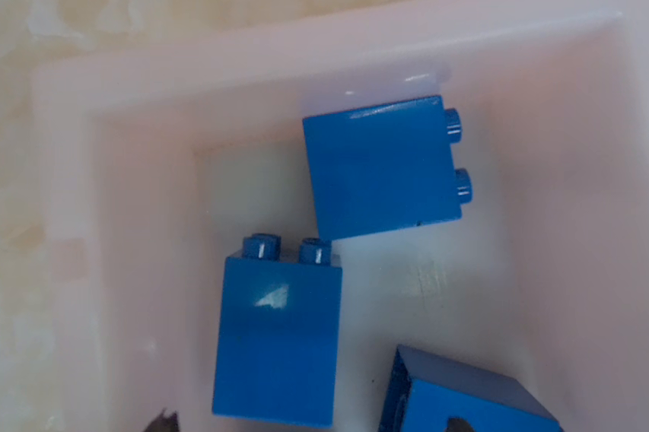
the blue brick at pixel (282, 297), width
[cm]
Roughly 3.1 centimetres

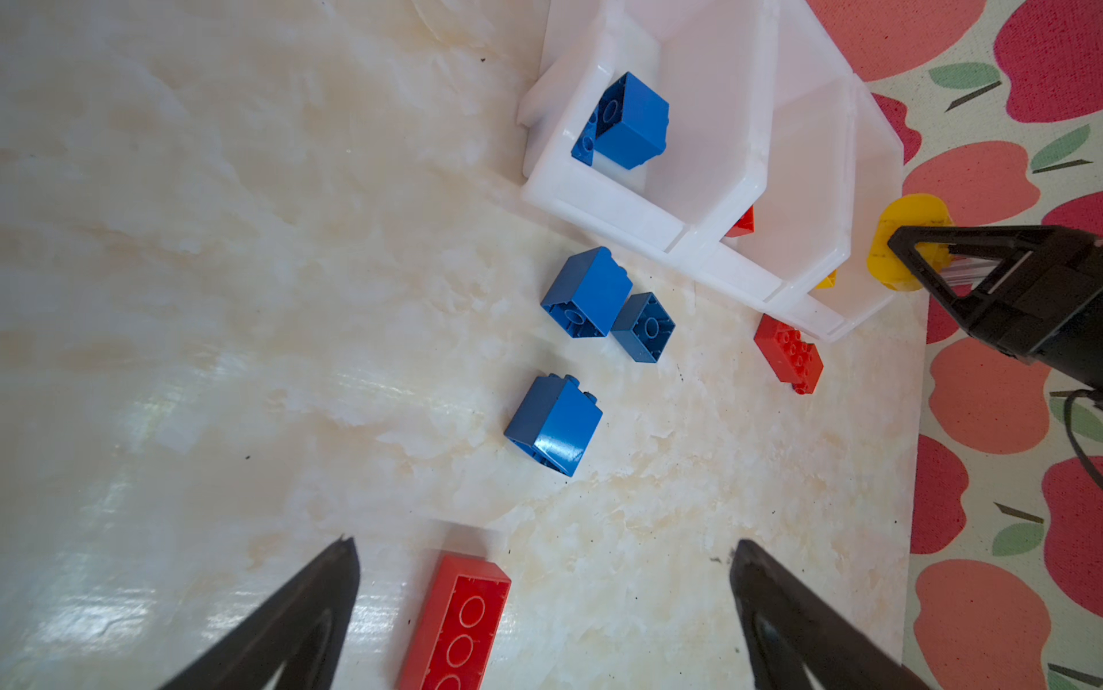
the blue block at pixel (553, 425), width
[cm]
Roughly 4.2 centimetres

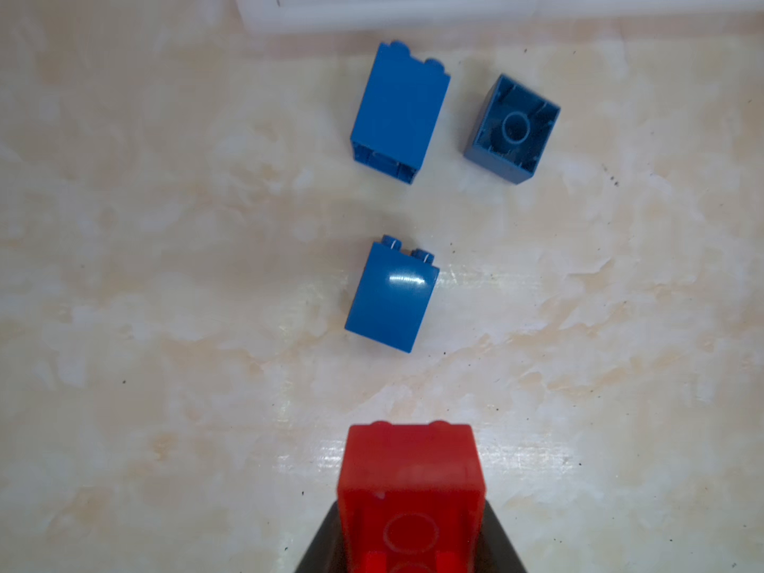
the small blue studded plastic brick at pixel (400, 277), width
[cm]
Roughly 3.1 centimetres

